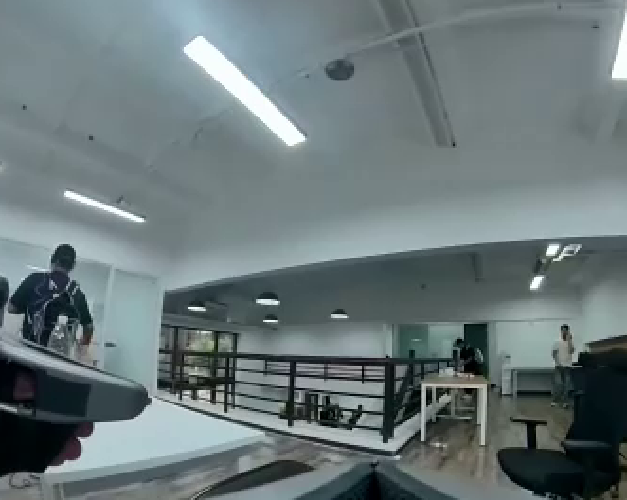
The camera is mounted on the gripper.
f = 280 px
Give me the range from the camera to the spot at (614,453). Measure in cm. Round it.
63 centimeters.
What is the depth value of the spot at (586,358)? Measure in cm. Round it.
176 centimeters.
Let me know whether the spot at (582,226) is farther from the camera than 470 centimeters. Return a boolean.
False
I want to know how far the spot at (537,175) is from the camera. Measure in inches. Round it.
99 inches.
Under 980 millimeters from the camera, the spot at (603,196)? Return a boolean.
False
